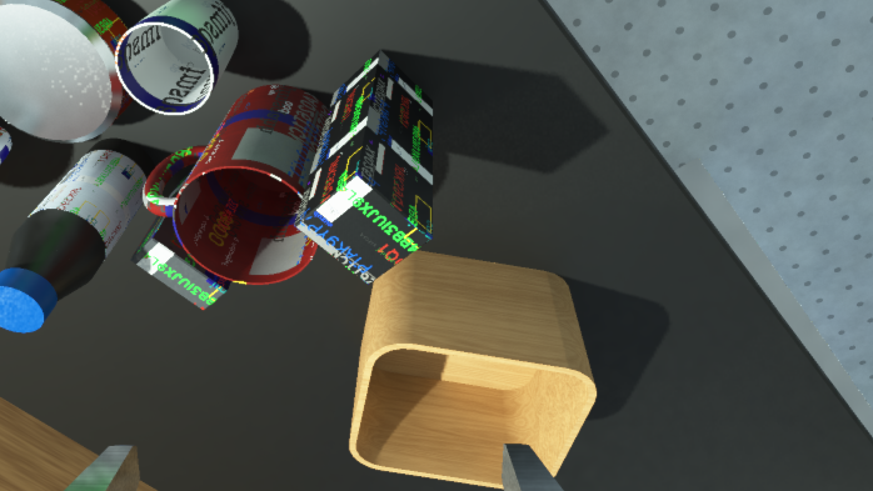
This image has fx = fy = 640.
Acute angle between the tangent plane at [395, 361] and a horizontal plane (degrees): 0 deg
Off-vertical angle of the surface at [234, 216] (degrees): 0 deg
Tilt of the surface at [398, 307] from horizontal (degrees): 90 deg
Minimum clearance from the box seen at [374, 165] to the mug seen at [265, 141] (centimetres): 1.0 cm
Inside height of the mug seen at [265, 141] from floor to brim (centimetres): 8.5 cm
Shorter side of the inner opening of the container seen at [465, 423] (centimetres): 11.4 cm
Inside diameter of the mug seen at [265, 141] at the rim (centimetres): 7.0 cm
